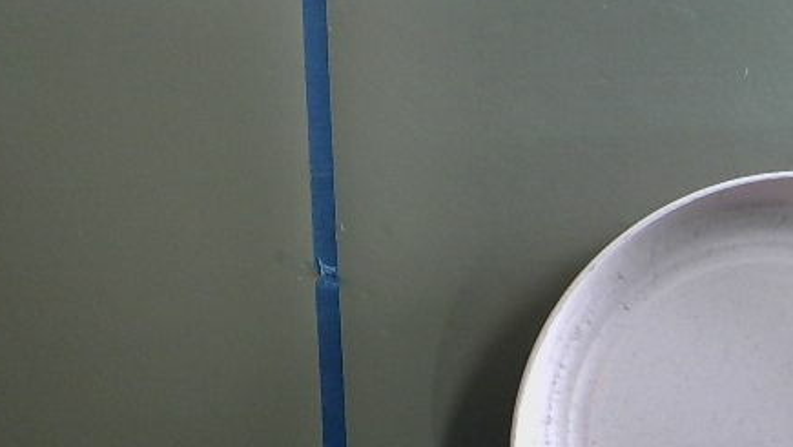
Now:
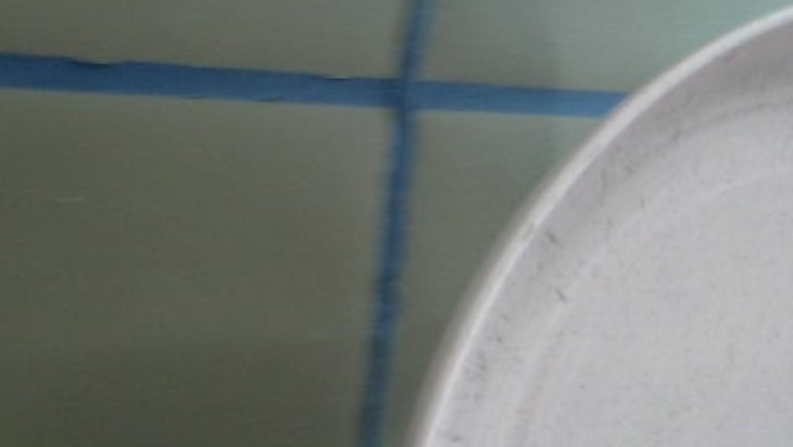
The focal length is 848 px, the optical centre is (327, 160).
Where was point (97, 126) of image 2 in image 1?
out of view
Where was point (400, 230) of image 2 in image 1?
out of view
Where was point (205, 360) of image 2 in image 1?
out of view
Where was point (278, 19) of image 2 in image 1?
out of view
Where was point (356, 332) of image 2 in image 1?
out of view
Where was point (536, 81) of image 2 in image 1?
out of view
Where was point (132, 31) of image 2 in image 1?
out of view
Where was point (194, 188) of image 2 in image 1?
out of view
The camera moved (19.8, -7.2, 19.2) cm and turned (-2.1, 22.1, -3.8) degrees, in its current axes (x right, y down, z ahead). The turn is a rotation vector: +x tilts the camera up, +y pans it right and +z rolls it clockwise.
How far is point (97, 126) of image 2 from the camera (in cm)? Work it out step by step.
Match in image 1: out of view, so can't triangulate
Estimated depth ≈ 24.1 cm
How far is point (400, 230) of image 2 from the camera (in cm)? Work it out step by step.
Match in image 1: out of view, so can't triangulate
Estimated depth ≈ 28.0 cm
